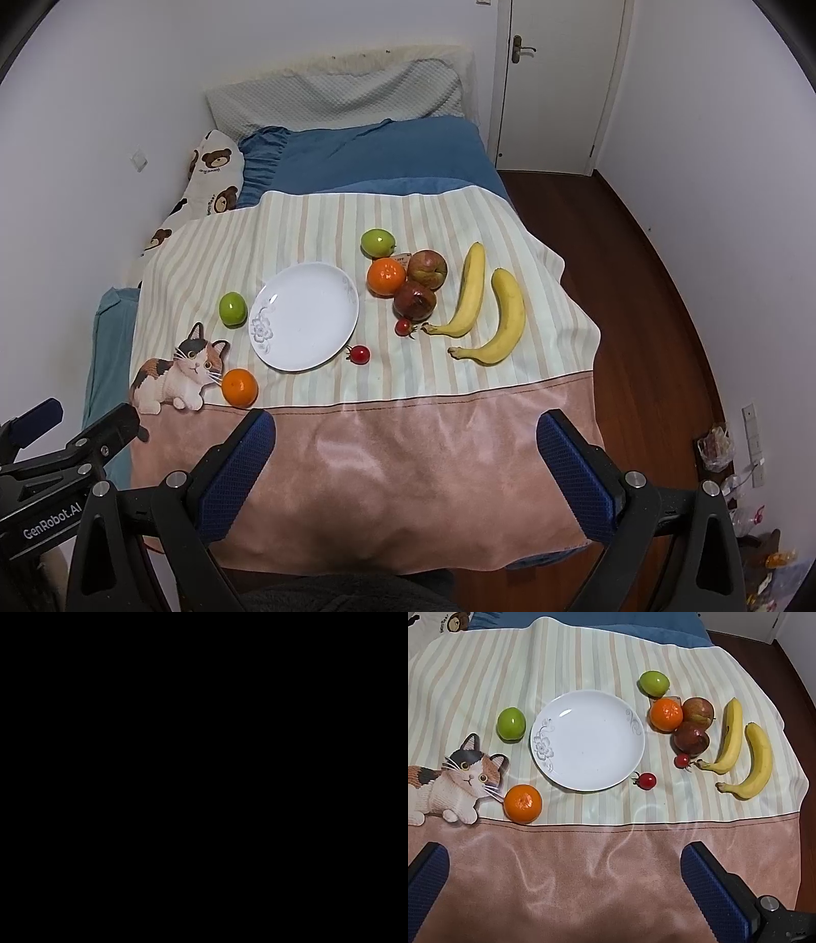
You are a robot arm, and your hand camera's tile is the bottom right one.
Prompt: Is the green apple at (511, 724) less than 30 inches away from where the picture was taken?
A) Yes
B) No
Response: A) Yes

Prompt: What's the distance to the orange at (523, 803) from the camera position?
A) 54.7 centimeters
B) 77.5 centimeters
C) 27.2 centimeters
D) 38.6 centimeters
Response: D) 38.6 centimeters

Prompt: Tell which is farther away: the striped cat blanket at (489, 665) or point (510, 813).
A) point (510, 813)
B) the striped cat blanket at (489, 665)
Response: B) the striped cat blanket at (489, 665)

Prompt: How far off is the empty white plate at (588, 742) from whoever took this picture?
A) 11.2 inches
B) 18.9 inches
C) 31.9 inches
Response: B) 18.9 inches

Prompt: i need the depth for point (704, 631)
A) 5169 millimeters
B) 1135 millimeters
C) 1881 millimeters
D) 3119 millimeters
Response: B) 1135 millimeters

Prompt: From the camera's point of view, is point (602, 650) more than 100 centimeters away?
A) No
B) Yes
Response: A) No

